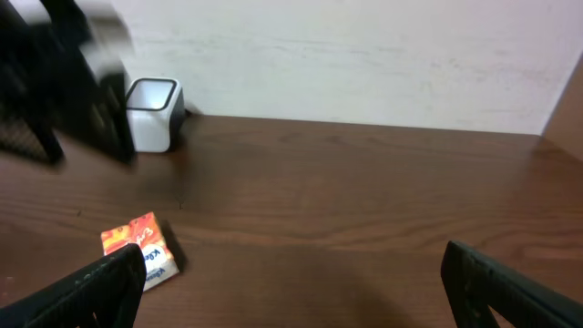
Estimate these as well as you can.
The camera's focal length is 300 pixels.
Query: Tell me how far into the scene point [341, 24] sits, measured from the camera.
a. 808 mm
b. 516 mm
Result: b.
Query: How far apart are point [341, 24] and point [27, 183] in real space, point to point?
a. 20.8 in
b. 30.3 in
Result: a.
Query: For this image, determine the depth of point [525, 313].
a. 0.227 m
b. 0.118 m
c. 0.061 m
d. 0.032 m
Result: c.
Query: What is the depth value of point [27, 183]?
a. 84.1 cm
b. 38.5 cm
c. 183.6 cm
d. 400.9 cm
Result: b.
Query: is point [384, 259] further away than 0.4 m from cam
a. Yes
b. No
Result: b.
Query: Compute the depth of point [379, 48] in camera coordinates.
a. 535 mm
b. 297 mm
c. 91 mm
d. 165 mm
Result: a.
